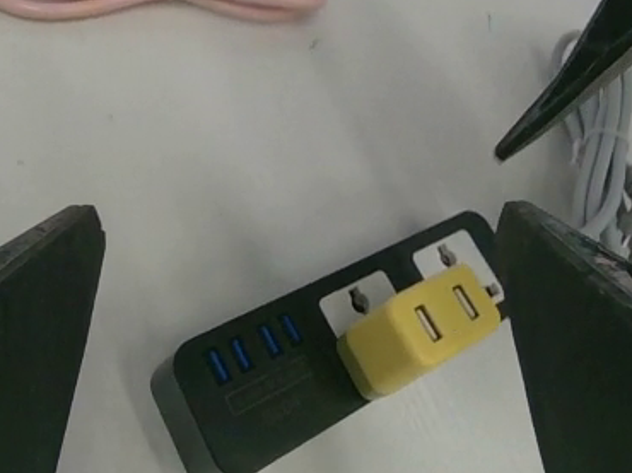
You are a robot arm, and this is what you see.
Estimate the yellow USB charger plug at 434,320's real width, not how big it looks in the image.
0.025 meters
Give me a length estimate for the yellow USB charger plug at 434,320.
0.056 meters
